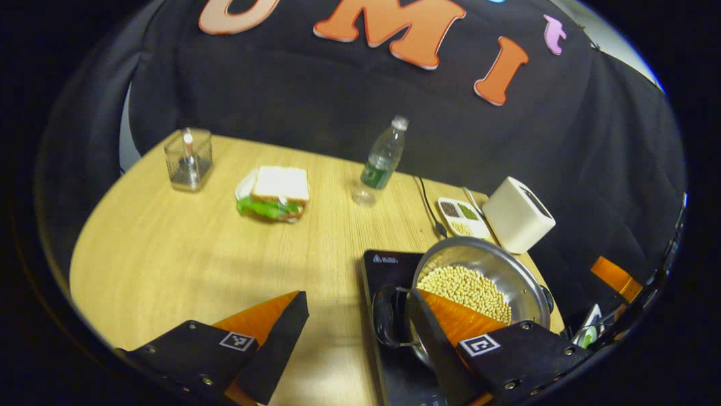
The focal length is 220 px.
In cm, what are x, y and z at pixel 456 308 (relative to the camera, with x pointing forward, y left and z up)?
(11.2, -6.0, -7.7)

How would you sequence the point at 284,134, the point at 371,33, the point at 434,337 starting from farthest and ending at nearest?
the point at 284,134 → the point at 371,33 → the point at 434,337

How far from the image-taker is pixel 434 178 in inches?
27.18

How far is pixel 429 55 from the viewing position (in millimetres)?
412

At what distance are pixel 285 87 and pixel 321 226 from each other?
16.21 inches

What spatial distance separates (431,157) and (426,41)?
1.314ft

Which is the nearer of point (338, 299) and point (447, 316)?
point (447, 316)

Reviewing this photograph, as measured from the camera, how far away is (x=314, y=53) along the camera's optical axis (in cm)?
40.4

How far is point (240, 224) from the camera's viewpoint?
33.7 cm

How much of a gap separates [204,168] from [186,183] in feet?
0.197

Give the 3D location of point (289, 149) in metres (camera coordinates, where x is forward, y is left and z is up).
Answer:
(0.593, 0.210, 0.176)

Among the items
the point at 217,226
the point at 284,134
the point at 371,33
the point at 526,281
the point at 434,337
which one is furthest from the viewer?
the point at 284,134

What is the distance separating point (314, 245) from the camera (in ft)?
1.169

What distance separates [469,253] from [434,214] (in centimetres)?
25.6

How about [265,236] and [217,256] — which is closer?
[217,256]

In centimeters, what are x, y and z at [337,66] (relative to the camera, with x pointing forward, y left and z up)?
(43.4, 5.9, 38.3)

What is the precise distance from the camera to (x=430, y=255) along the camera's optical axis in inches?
9.92

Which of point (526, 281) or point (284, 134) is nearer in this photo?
point (526, 281)

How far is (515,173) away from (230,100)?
102.3 cm

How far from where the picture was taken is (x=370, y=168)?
0.434 metres

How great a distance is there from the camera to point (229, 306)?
0.216 m

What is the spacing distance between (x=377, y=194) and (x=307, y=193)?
159 millimetres

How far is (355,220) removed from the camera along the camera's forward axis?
437 millimetres
